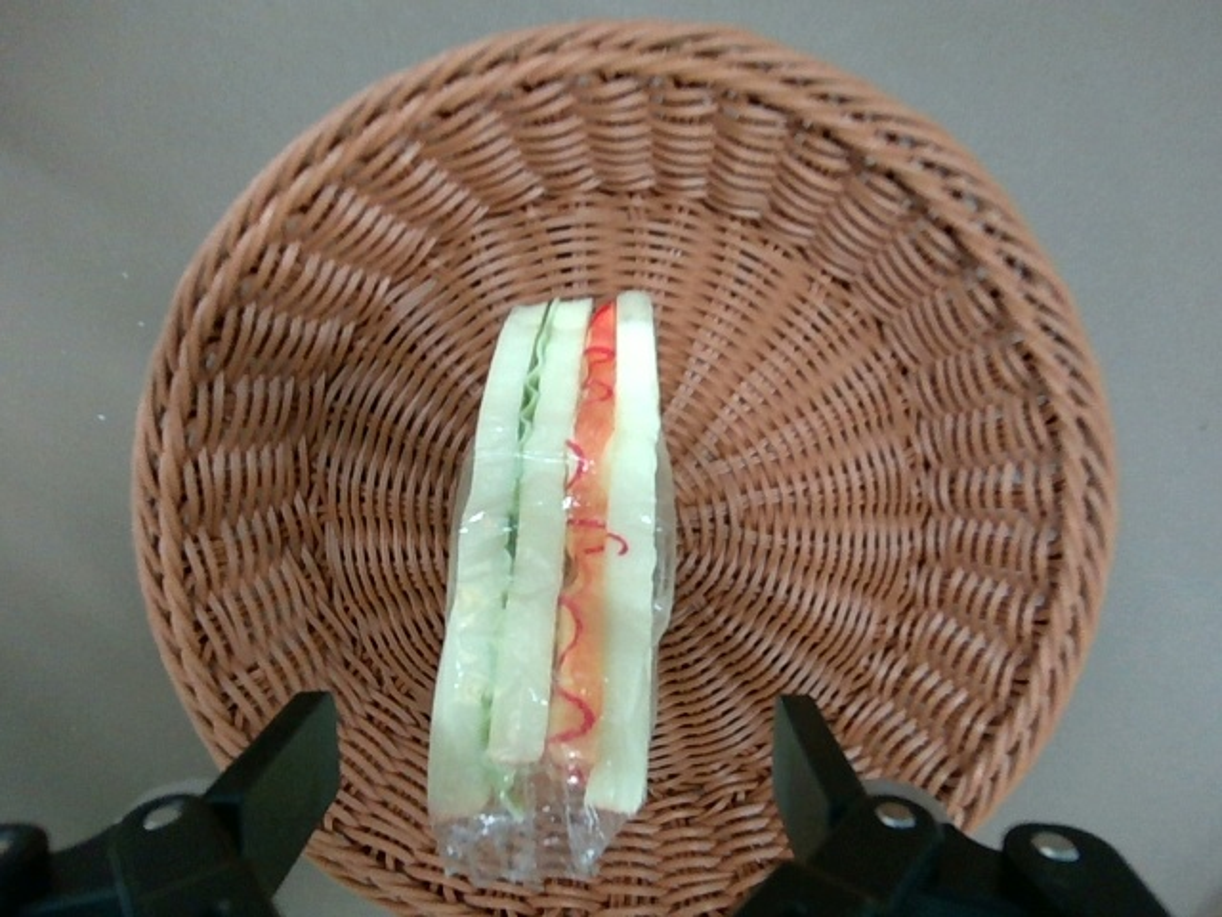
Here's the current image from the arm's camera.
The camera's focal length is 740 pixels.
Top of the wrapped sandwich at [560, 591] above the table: 130 mm
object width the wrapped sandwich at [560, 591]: 53 mm
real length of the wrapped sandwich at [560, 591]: 156 mm
